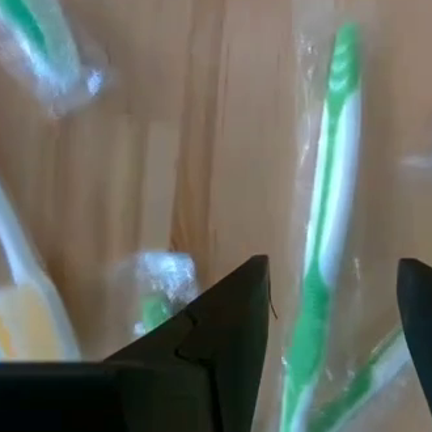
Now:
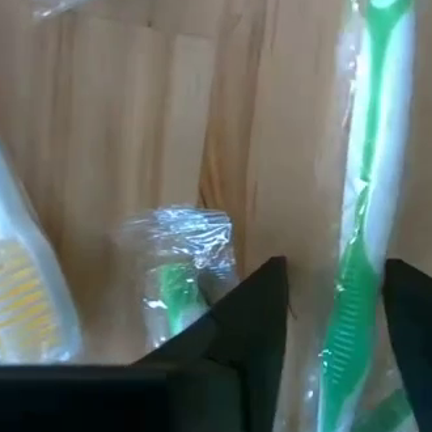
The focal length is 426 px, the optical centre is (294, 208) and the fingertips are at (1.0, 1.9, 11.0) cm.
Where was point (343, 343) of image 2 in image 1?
[301, 350]
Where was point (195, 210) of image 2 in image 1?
[168, 253]
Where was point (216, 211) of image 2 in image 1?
[183, 254]
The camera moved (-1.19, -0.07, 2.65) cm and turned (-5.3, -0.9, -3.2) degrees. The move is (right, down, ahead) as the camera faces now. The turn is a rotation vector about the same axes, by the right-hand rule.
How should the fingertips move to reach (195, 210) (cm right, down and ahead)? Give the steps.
In image 1: (168, 253)
Lens distortion: small
Corrected for the turn = (168, 253) rotated by (5.3, 0.9, 3.2) degrees = (175, 206)
Shift in x = 175 - 195 = -20 px
Pixels from centre = 175 - 294 = -119 px
Depth = (focal length · move right - pixels from centre · move ahead) / shift = (426 · (-1.19) - (-119) · 2.65) / (-20) = (-506.94 - (-315.35)) / (-20) = -191.59 / (-20) = 9.6 cm
Right of the camera = (x - centre x) · depth / focal length = (195 - 294) · 9.6 / 426 = -2.2 cm
Down from the camera = (y - centre y) · depth / focal length = (210 - 208) · 9.6 / 426 = 0.0 cm
Offset = (right, down, depth) - fingertips = (-2.2, 0.0, 9.6) - (1.0, 1.9, 11.0) = (-3.2, -1.9, -1.4) cm
Would the fingertips close on that exact spot? no
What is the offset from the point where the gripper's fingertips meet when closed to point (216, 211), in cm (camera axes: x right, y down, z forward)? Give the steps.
In image 1: (183, 254)
Lens distortion: small
Corrected for the turn = (183, 254) rotated by (5.3, 0.9, 3.2) degrees = (189, 208)
Shift in x = 189 - 216 = -27 px
Pixels from centre = 189 - 294 = -105 px
Depth = (focal length · move right - pixels from centre · move ahead) / shift = (426 · (-1.19) - (-105) · 2.65) / (-27) = (-506.94 - (-278.25)) / (-27) = -228.69 / (-27) = 8.5 cm
Right of the camera = (x - centre x) · depth / focal length = (216 - 294) · 8.5 / 426 = -1.6 cm
Down from the camera = (y - centre y) · depth / focal length = (211 - 208) · 8.5 / 426 = 0.1 cm
Offset = (right, down, depth) - fingertips = (-1.6, 0.1, 8.5) - (1.0, 1.9, 11.0) = (-2.6, -1.8, -2.5) cm
Would the fingertips close on that exact spot? no
